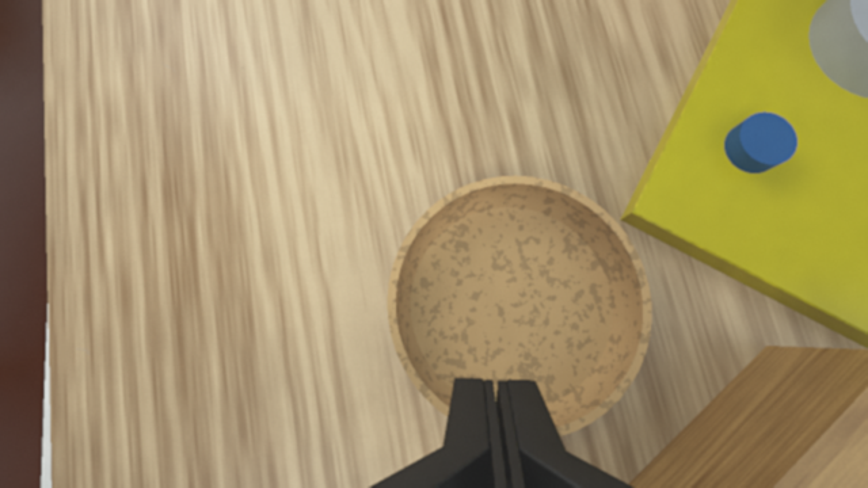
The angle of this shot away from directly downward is 11 degrees.
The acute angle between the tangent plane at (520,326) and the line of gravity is 90 degrees.
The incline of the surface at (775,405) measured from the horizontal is 90 degrees.
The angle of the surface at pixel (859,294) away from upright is 90 degrees.
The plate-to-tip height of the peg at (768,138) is 0.8 cm.
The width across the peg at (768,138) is 1.7 cm.
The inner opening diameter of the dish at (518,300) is 6.9 cm.
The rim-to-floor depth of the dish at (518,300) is 1.4 cm.
